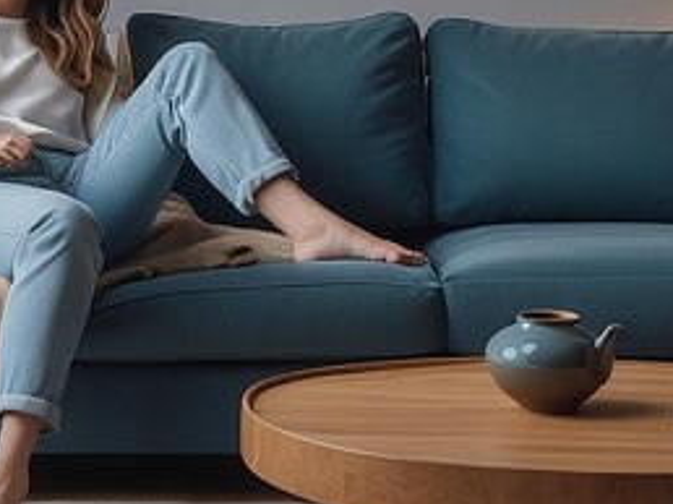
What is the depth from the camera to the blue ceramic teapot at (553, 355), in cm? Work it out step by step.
Edge pixels: (484, 362), (615, 362)
Real size across the view: about 15.9 cm
Apparent size = 615 - 484 = 131 px
Focal length: about 1760 px
Distance from the camera = focal length * real size / apparent size = 1760 * 15.9 / 131 = 213.6 cm
